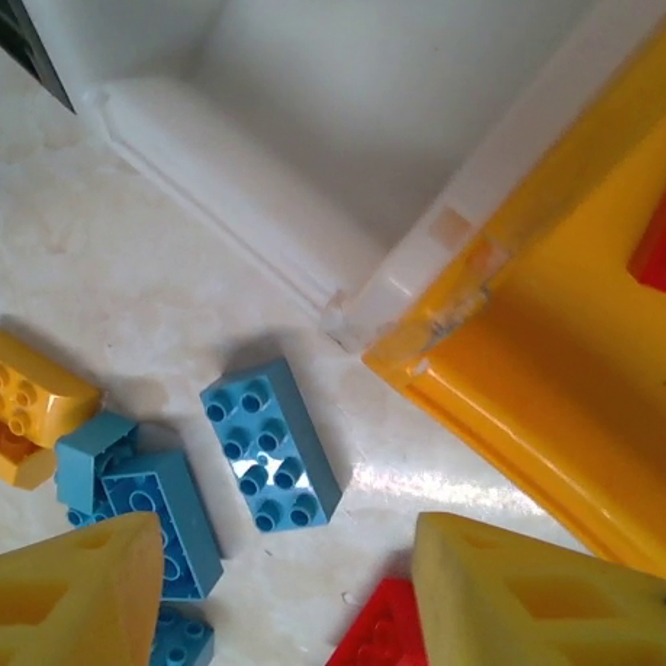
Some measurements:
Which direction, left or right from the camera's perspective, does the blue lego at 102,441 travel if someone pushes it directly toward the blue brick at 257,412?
right
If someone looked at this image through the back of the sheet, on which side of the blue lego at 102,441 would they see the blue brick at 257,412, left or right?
left
